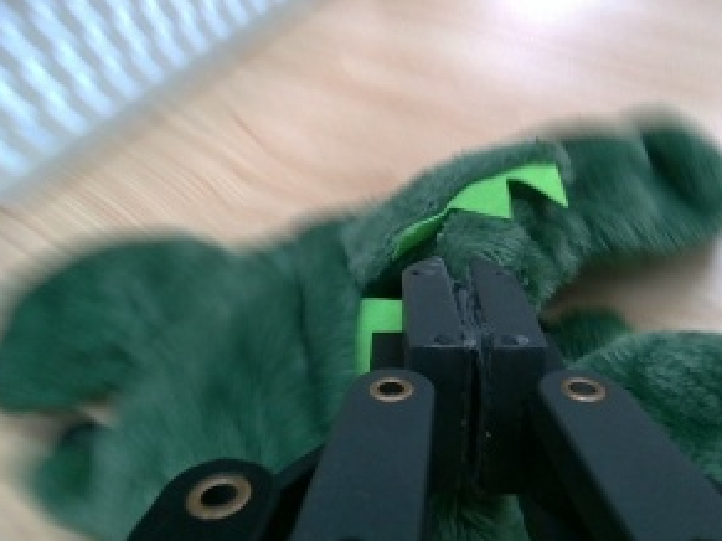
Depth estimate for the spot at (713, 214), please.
Its depth is about 6.9in.

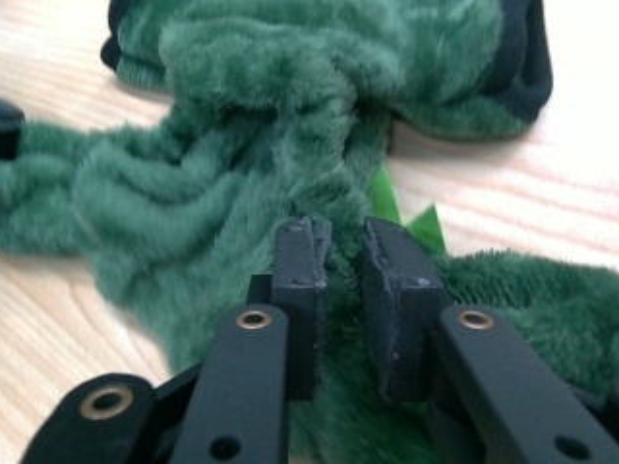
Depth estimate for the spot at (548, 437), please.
Its depth is about 1.8in.

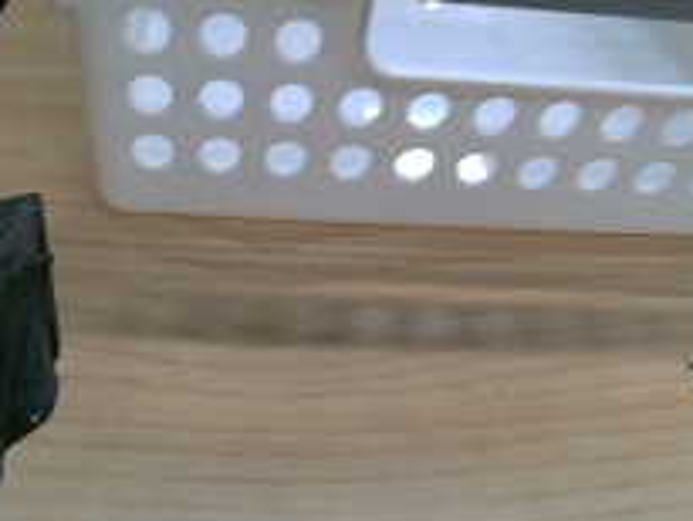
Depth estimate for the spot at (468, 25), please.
Its depth is about 11.0in.

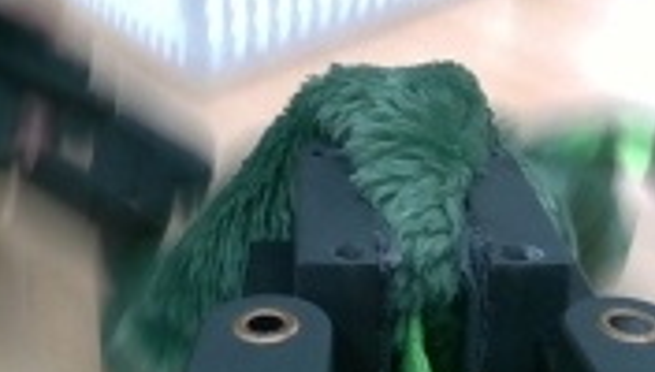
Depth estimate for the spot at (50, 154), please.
Its depth is about 8.8in.

